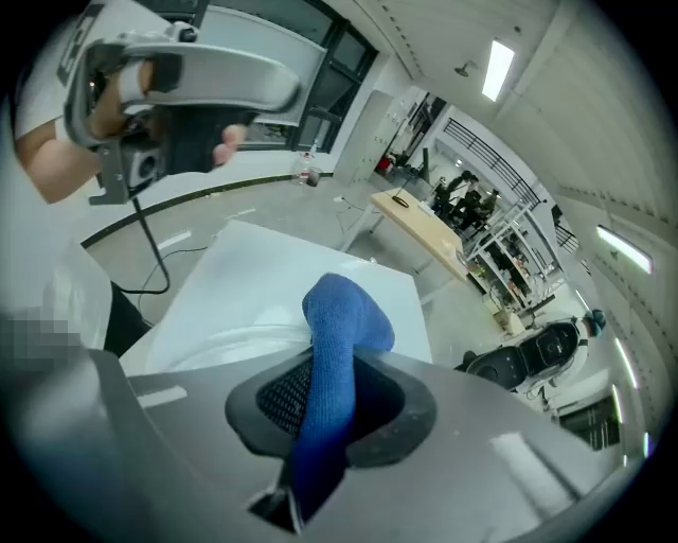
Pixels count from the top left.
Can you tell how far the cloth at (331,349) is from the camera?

~0.076 metres

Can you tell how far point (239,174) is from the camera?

~1.662 metres

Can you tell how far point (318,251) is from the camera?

~0.216 metres

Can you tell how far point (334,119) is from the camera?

~2.155 metres

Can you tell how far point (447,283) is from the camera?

~1.122 metres

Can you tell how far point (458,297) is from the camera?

~2.228 metres

